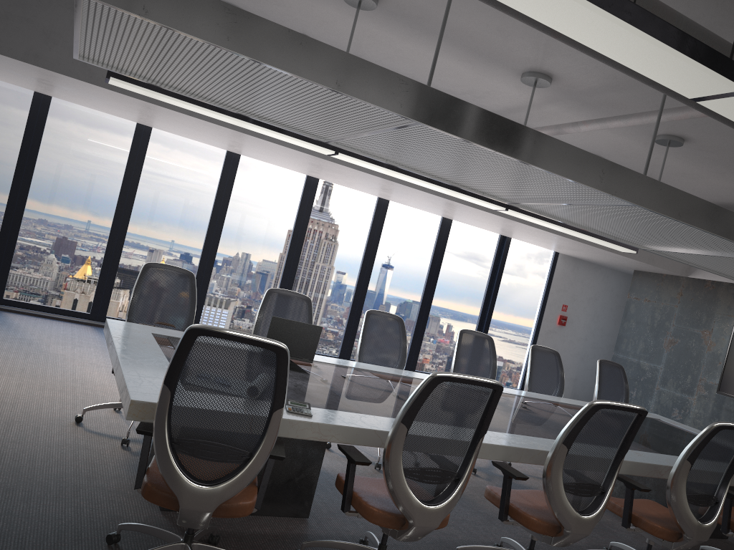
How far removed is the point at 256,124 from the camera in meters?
5.48

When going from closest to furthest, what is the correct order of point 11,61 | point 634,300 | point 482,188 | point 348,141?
point 348,141
point 482,188
point 11,61
point 634,300

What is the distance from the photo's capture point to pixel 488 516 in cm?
451

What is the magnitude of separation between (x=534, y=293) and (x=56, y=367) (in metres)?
7.59

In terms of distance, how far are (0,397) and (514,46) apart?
4.46 meters

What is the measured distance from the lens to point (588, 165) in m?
3.76

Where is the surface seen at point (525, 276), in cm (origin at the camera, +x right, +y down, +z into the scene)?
(264, 2, 1061)

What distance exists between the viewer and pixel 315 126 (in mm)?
4110

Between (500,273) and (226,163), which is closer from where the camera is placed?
(226,163)

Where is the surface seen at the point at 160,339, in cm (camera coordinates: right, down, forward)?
(-131, 41, 403)

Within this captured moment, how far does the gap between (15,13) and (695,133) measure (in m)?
6.04

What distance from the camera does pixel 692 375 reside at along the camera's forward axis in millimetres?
9101

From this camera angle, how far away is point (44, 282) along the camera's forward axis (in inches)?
301

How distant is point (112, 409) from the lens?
482cm

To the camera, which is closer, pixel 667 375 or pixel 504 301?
pixel 667 375

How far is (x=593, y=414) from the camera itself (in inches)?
123

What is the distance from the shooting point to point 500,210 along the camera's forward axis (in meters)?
6.82

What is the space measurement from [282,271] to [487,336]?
3.59 metres

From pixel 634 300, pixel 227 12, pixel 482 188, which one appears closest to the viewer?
pixel 227 12

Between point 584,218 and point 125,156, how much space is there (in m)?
5.57

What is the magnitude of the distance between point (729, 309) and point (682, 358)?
0.98 meters

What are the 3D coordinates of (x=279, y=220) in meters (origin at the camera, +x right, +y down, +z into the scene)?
(-1.21, -0.75, 8.78)

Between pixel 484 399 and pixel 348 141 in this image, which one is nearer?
pixel 484 399
